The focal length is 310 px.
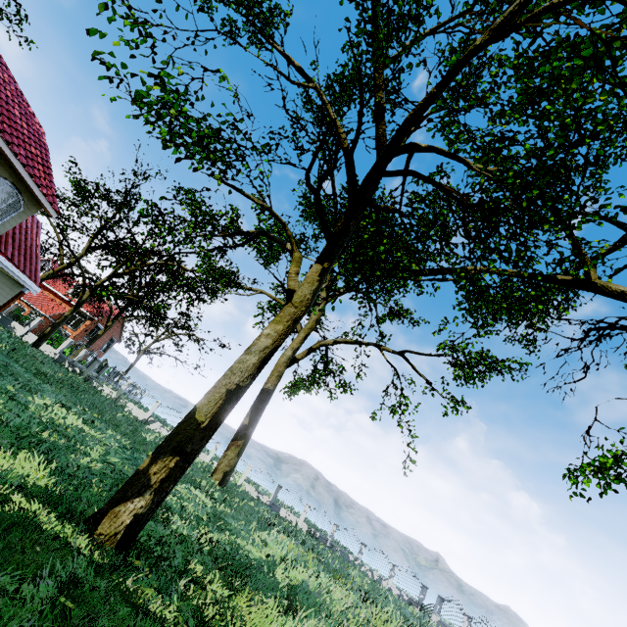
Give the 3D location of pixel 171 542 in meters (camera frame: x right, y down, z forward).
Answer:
(-3.14, 5.08, 6.96)

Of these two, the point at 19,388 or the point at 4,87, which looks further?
the point at 4,87

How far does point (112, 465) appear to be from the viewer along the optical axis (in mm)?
9719

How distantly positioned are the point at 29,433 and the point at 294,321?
7.06 metres

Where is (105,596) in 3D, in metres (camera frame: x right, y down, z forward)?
(-2.64, 3.58, 3.97)

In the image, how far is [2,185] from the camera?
1277cm

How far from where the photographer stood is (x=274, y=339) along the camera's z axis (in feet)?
25.2

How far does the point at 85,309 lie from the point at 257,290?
26.5 metres

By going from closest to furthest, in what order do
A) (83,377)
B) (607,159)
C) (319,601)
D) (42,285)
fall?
(319,601) → (607,159) → (83,377) → (42,285)

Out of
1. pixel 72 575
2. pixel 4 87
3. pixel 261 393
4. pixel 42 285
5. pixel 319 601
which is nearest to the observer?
pixel 72 575

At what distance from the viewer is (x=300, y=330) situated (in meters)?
24.7

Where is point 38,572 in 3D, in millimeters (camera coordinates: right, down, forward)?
(-2953, 2785, 3369)

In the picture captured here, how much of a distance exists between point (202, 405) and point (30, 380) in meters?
12.0

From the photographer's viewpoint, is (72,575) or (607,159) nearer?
(72,575)

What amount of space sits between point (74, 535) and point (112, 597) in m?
1.29

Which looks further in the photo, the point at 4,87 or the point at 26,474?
the point at 4,87

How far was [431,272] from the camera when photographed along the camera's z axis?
1514 cm

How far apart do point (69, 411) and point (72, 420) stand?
1.09 meters

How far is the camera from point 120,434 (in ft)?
50.6

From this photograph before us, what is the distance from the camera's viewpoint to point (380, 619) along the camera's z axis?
36.7 feet

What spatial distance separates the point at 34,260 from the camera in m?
18.2

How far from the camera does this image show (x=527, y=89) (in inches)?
350

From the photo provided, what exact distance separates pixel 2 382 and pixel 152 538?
850 centimetres
